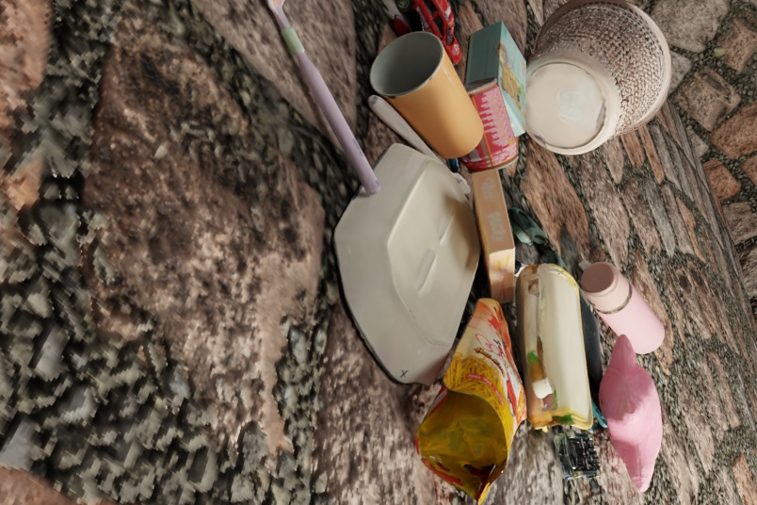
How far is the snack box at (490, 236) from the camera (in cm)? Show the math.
Edges: (484, 170), (509, 302)
True span ≈ 13.2 cm
Span in the image = sqrt((509 - 484)^2 + (302 - 170)^2) = 134 px
Focal length ≈ 860 px
Distance from the camera = focal length * true span / span in the image = 860 * 13.2 / 134 = 84.7 cm
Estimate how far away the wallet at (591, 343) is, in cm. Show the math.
Edges: (583, 297), (597, 403)
True span ≈ 14.2 cm
Span in the image = sqrt((597 - 583)^2 + (403 - 297)^2) = 107 px
Distance from the camera = focal length * true span / span in the image = 860 * 14.2 / 107 = 114.1 cm
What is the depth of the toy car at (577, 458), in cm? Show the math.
Edges: (574, 432), (574, 477)
True span ≈ 4.9 cm
Span in the image = 477 - 432 = 45 px
Distance from the camera = focal length * true span / span in the image = 860 * 4.9 / 45 = 93.6 cm
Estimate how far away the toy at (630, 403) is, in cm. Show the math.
Edges: (620, 335), (645, 491)
True span ≈ 20.2 cm
Span in the image = sqrt((645 - 620)^2 + (491 - 335)^2) = 158 px
Distance from the camera = focal length * true span / span in the image = 860 * 20.2 / 158 = 109.9 cm
